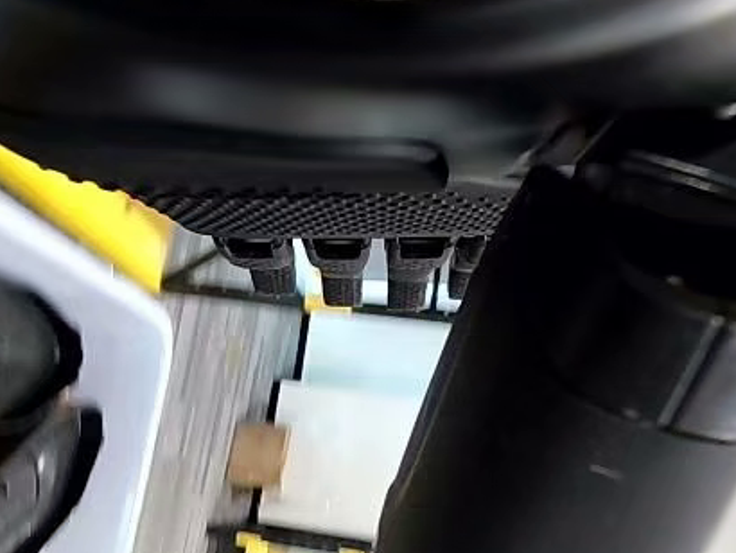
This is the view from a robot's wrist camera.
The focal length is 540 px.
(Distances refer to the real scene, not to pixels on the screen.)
Pixel x=666, y=541 is how far from pixel x=464, y=40? No need to be exact.
Approximately 2 inches
Need depth of pixel x=464, y=40 from the camera. No need to be exact.
Approximately 2 inches
What's the depth to pixel x=654, y=105? No need to be exact.
Approximately 2 inches
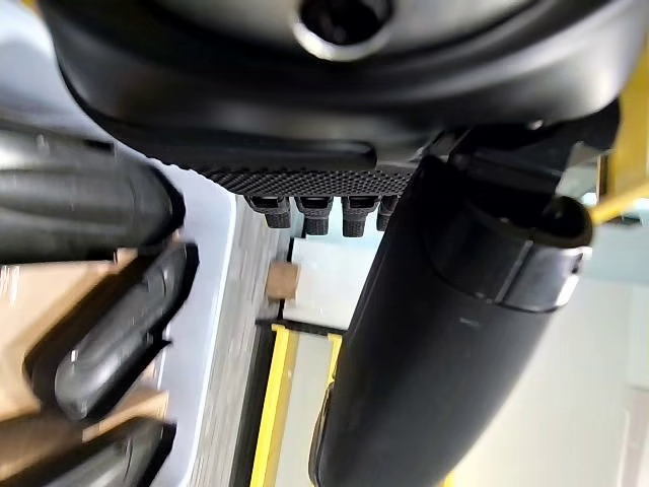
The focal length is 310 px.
Pixel x=335, y=460 is how far from pixel x=420, y=326? No need to be exact.
Approximately 2 inches
Need depth of pixel x=395, y=325 from the camera. No need to be exact.
Approximately 3 inches
What's the depth to pixel x=218, y=169? No need to be exact.
Approximately 3 inches
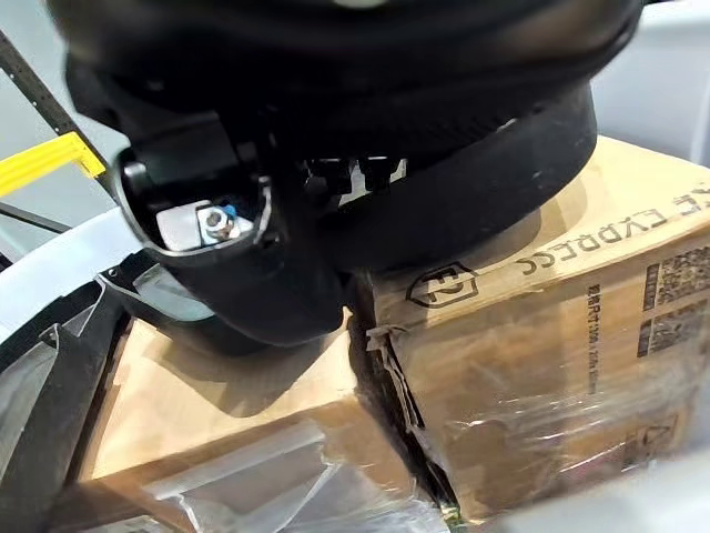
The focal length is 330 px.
Pixel x=466, y=293 is how far from pixel x=221, y=247? No need to be exact.
Approximately 3 inches
Need depth of pixel x=294, y=242 from the camera. No need to be exact.
Approximately 3 inches
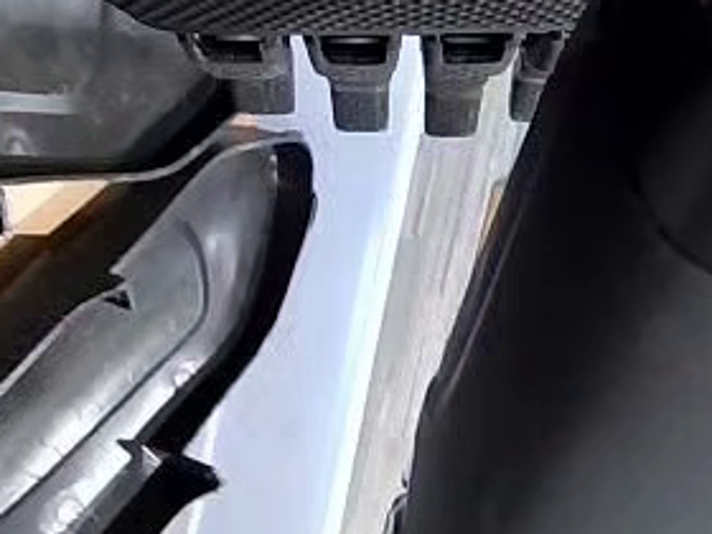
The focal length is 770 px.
Pixel x=489, y=253 is how far from pixel x=703, y=202? No need to be exact.
Approximately 1 inch
Need depth of pixel x=703, y=202 from the camera. No need to be exact.
Approximately 2 inches
